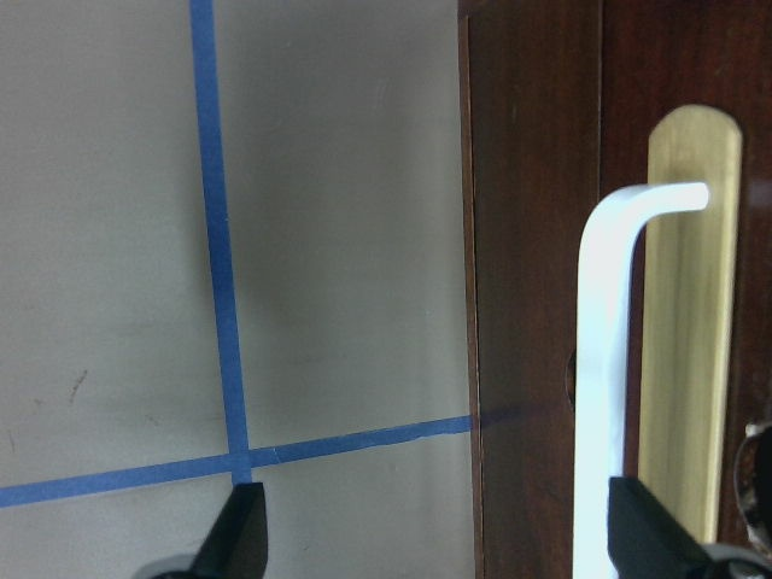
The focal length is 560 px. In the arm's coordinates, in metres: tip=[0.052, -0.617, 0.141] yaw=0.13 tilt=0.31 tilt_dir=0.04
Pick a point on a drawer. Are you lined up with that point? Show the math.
Drawer: pixel (532, 300)
Spot straight below the gripper: (331, 364)
Gap right in the image ≈ 0.080 m
Gap up in the image ≈ 0.039 m
Image right, in the arm's axes = (cos(yaw), sin(yaw)) = (cos(0.13), sin(0.13)) = (0.992, 0.130)
Image up, in the arm's axes = (-sin(yaw), cos(yaw)) = (-0.130, 0.992)
Move = gap right * image right + gap up * image up = 0.080 * (0.992, 0.130) + 0.039 * (-0.130, 0.992) = (0.074, 0.049) m
Target = tip + move = (0.052, -0.617) + (0.074, 0.049) = (0.126, -0.568) m
Distance to move = sqrt(0.074^2 + 0.049^2) = 0.089 m
Lined up (within 0.02 m)? 0.089 >= 0.02, so no
